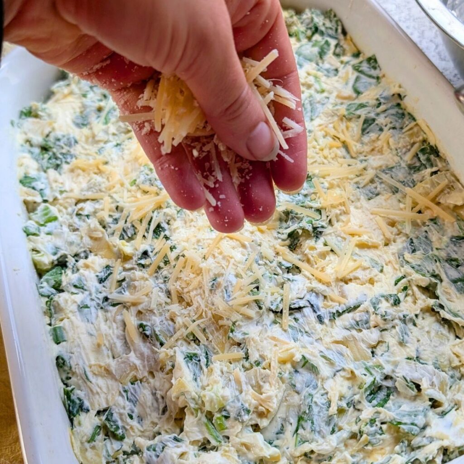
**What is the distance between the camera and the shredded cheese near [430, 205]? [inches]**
13 in.

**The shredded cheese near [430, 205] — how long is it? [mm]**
close to 26 mm

